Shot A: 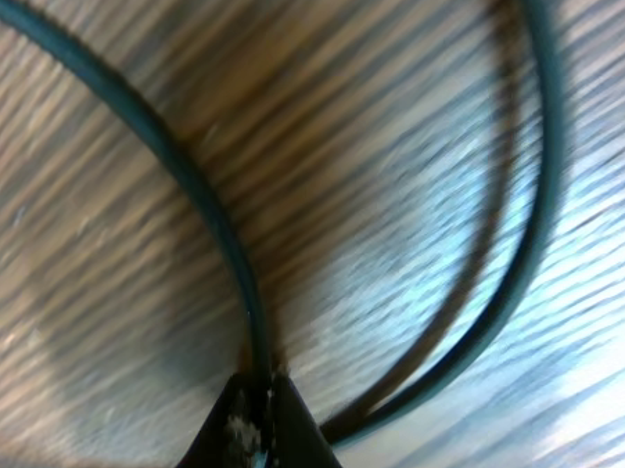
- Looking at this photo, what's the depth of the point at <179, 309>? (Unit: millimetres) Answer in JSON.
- {"value_mm": 85}
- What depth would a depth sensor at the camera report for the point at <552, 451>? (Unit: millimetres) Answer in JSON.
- {"value_mm": 105}
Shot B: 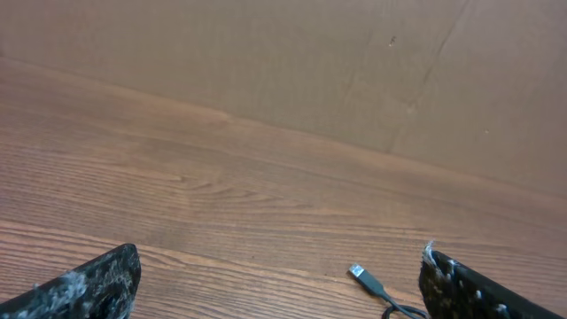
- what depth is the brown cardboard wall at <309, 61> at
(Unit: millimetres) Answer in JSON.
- {"value_mm": 565}
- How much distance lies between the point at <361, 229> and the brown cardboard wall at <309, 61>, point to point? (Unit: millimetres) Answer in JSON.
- {"value_mm": 340}
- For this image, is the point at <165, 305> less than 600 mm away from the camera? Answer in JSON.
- {"value": true}
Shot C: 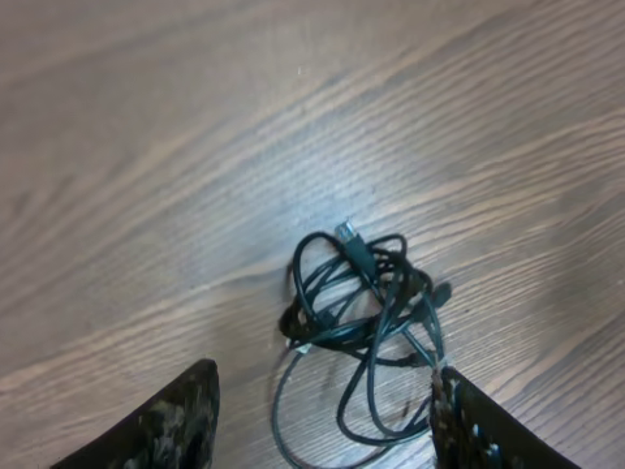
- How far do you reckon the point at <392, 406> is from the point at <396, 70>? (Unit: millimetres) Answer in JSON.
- {"value_mm": 279}
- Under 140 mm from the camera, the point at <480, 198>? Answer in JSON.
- {"value": false}
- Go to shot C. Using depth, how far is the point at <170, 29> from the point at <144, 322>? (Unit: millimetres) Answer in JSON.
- {"value_mm": 239}
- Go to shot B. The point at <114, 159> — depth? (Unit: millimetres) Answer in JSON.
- {"value_mm": 380}
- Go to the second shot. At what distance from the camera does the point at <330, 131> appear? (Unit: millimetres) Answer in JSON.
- {"value_mm": 638}
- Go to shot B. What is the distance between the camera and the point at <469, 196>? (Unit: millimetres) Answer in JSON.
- {"value_mm": 588}
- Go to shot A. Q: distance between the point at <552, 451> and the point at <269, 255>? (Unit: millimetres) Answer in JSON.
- {"value_mm": 80}
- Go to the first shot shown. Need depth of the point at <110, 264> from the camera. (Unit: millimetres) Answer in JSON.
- {"value_mm": 81}
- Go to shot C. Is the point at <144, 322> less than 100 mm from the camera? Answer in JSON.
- {"value": false}
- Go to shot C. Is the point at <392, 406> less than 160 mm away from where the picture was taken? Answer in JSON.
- {"value": false}
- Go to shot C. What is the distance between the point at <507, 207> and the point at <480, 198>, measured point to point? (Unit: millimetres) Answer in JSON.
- {"value_mm": 24}
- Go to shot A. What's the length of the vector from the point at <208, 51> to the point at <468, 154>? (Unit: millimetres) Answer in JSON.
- {"value_mm": 43}
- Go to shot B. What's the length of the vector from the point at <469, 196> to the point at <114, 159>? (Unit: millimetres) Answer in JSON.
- {"value_mm": 647}
